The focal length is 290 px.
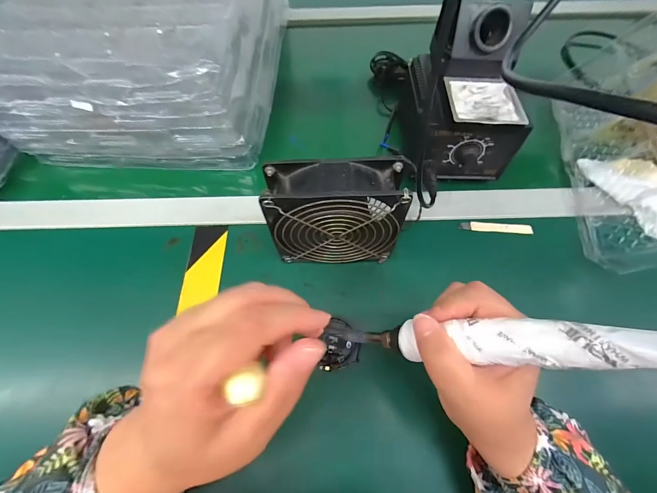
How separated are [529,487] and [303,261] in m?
0.247

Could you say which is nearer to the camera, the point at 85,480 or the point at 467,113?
the point at 85,480

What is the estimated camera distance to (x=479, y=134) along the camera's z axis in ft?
1.040

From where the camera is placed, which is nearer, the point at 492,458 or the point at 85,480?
the point at 85,480

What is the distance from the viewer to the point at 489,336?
151 millimetres

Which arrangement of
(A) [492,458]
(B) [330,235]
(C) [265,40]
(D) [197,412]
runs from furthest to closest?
(C) [265,40] → (B) [330,235] → (A) [492,458] → (D) [197,412]

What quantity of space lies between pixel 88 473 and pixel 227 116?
0.317m

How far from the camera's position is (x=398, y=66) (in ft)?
1.481

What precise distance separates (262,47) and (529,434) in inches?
20.21

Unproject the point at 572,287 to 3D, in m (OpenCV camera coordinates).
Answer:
(0.286, 0.049, 0.338)

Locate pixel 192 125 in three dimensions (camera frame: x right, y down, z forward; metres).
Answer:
(-0.156, -0.138, 0.330)

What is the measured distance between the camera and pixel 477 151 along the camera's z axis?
1.096 ft

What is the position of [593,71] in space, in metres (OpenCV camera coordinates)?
(0.378, -0.250, 0.411)

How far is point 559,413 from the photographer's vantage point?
0.216 m

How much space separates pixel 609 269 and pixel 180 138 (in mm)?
502

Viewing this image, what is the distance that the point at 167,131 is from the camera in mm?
337

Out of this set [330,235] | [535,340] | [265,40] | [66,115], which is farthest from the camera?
[265,40]

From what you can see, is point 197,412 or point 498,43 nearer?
point 197,412

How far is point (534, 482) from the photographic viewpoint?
0.577 ft

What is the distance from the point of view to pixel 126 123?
0.327 m

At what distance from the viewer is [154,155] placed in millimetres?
378

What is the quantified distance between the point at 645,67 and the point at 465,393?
478 mm

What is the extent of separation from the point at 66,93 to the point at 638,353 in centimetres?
47.0
